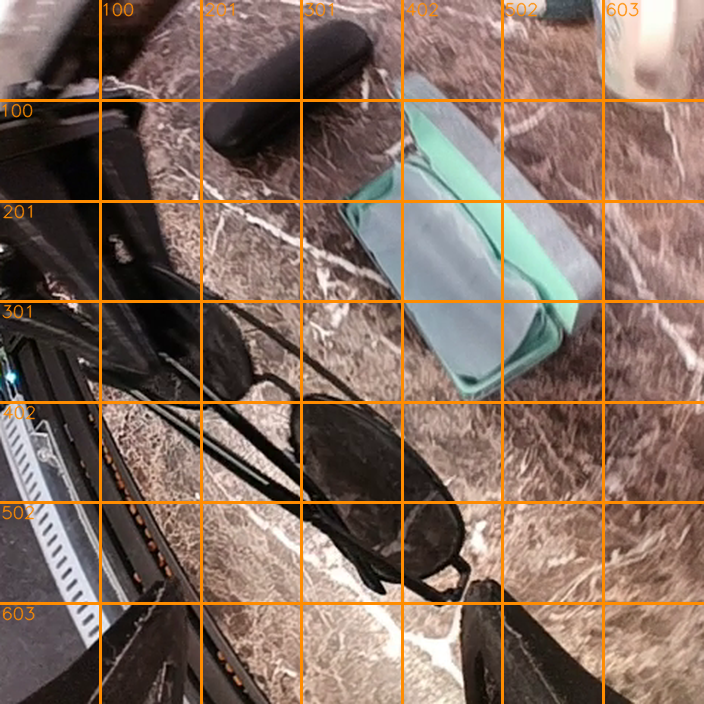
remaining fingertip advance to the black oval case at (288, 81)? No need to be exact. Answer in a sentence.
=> The approach depth from the fingertips to the black oval case at (288, 81) is about 351mm.
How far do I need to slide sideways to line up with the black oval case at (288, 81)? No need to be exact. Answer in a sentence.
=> The lateral shift required before the jaws line up with the black oval case at (288, 81) is 28mm to the left.
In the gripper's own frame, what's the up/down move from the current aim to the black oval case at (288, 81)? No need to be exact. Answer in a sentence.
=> In the gripper frame, the vertical correction needed to align with the black oval case at (288, 81) is 126mm up.
